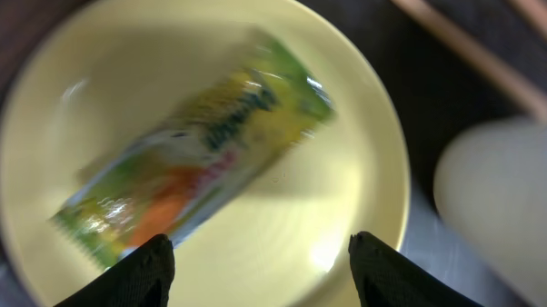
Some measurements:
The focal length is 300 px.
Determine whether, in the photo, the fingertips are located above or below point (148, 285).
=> above
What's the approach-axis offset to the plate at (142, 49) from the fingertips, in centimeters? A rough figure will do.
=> 8 centimeters
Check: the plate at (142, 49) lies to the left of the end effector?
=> yes
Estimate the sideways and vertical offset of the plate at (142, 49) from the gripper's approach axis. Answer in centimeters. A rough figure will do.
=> 6 centimeters left; 5 centimeters up
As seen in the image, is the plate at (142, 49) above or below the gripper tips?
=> above
